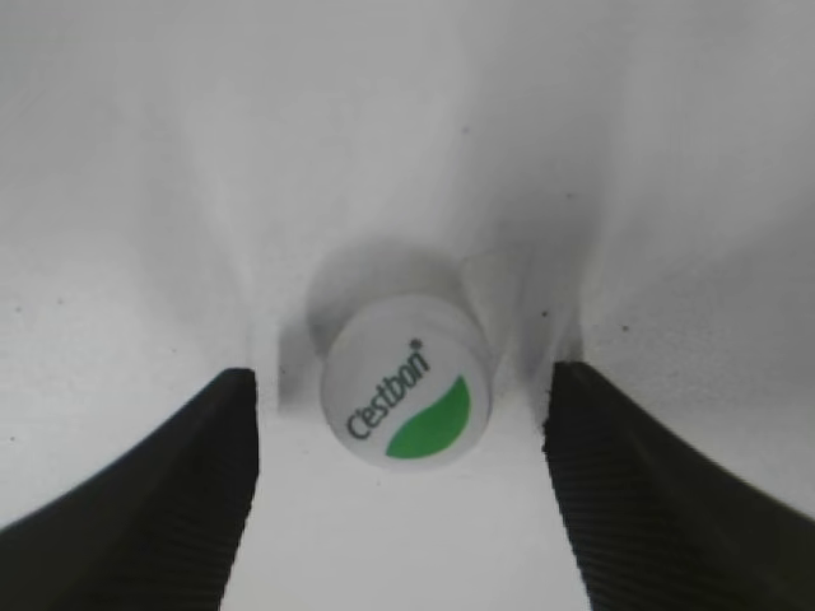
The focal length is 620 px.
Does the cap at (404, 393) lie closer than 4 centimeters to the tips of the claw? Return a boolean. True
